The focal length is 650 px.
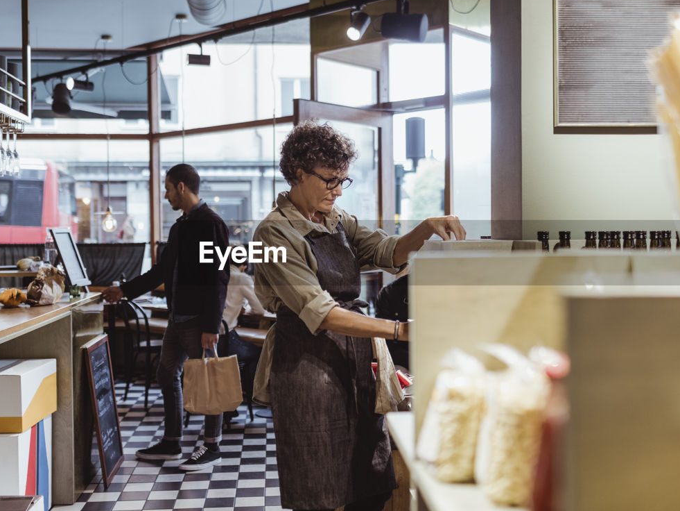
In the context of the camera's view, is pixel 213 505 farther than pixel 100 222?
No

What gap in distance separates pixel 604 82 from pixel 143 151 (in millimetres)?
6992

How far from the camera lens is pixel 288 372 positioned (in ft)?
6.66

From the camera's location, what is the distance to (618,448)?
0.77 meters

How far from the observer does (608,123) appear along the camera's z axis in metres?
2.21

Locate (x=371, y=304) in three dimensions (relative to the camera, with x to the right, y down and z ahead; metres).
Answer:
(0.32, 0.49, 6.54)

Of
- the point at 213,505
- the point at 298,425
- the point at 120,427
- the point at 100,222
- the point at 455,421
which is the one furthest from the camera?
the point at 100,222

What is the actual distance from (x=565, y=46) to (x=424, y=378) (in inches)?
58.9

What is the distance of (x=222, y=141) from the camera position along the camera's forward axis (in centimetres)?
803

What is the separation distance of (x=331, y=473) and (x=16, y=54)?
26.9 feet

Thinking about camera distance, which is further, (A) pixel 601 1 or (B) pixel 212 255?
(B) pixel 212 255

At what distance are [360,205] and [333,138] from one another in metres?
4.49

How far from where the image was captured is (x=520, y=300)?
45.7 inches

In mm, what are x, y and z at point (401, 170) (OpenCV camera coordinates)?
(627, -867, 6687)

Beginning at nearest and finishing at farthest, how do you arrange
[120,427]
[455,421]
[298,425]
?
1. [455,421]
2. [298,425]
3. [120,427]

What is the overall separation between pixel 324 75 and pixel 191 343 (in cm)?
392

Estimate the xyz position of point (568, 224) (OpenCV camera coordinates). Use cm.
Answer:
(78, -11, 226)

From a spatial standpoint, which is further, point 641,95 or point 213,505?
point 213,505

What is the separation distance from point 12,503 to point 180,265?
174 centimetres

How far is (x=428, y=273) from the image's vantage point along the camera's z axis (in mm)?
1122

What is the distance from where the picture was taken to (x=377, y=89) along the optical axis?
6.76m

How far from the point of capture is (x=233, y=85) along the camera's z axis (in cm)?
786

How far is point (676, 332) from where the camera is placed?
2.58 ft
